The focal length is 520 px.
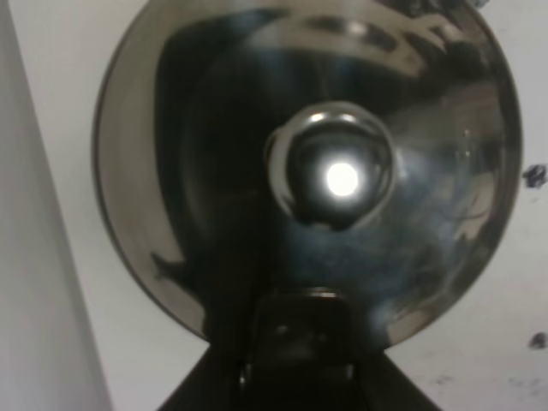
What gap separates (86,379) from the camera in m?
0.40

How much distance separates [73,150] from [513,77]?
264 mm

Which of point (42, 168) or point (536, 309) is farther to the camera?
point (42, 168)

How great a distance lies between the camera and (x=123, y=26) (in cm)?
30.2

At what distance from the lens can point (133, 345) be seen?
363 mm

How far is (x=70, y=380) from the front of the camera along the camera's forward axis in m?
0.40

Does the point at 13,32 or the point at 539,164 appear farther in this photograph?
the point at 13,32

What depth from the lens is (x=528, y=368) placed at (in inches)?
9.78

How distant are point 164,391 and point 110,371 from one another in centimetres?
4.8

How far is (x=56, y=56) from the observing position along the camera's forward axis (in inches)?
13.03

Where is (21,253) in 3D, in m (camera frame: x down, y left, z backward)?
(0.036, 0.180, -0.376)

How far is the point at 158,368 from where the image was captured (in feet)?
1.17

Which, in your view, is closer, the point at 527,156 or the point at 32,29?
the point at 527,156

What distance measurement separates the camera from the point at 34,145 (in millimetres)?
366

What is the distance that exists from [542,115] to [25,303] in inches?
13.69

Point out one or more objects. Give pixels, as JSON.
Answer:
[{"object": "teapot lid", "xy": [334, 167]}]

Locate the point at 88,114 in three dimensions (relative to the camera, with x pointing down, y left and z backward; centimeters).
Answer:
(-5.7, 11.6, -33.0)

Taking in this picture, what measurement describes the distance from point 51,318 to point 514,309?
317 mm
